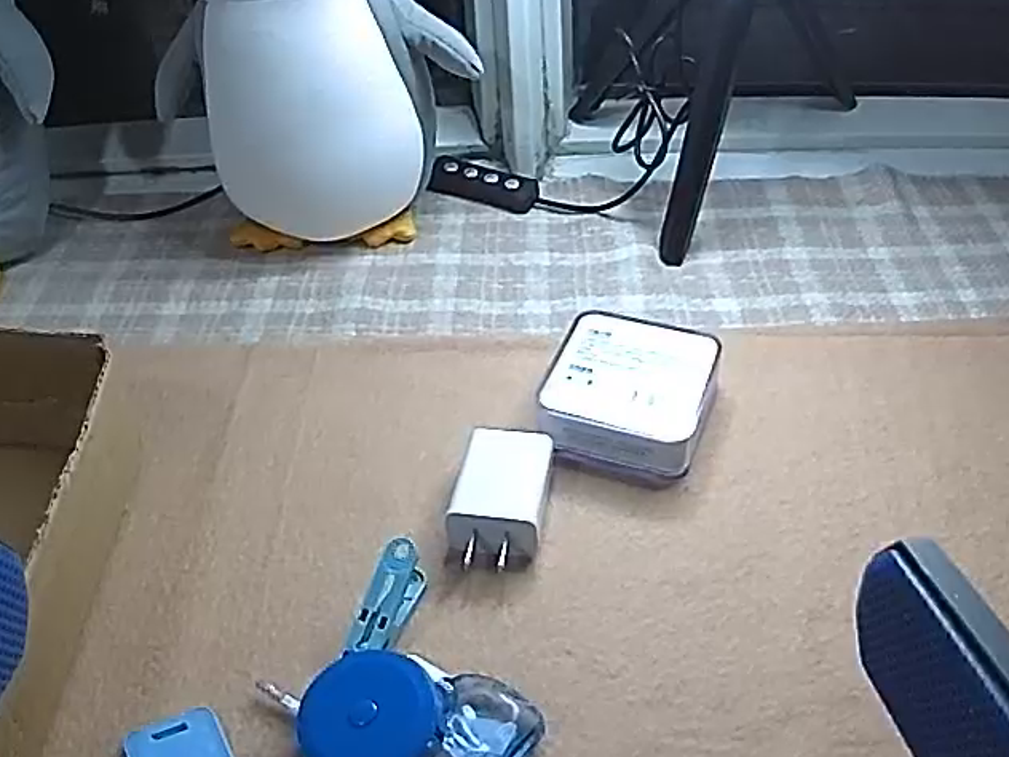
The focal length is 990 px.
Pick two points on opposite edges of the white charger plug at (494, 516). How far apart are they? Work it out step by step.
Real span ≈ 5.5 cm
Edges: (487, 564), (508, 430)
Apparent span = √((508 - 487)² + (564 - 430)²) = 136 px
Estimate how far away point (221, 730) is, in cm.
31.0
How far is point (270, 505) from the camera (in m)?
0.40
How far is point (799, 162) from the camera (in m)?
0.59
